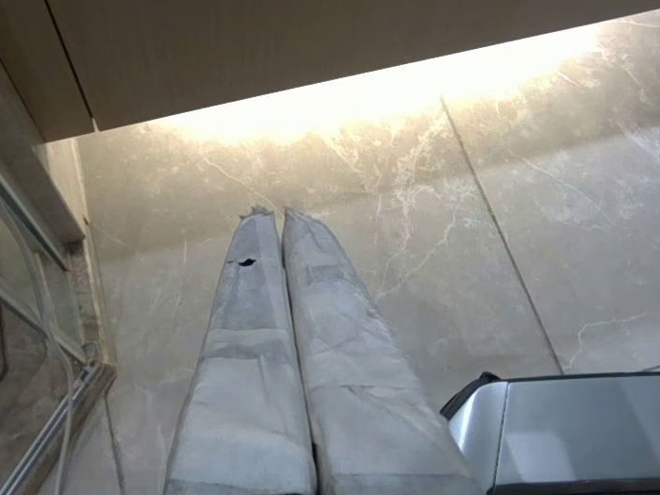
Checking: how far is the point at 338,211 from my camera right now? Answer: 86.2 cm.
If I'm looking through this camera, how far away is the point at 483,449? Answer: 54.0 cm.
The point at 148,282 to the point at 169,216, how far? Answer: 10.2 cm.
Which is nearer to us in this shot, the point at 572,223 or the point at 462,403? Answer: The point at 462,403.
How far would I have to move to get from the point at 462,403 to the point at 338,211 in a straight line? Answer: 38.5 cm.
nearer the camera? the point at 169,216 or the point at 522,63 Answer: The point at 169,216.
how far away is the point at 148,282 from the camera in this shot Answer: 79.5 cm.
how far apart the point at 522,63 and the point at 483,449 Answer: 67.6 cm.
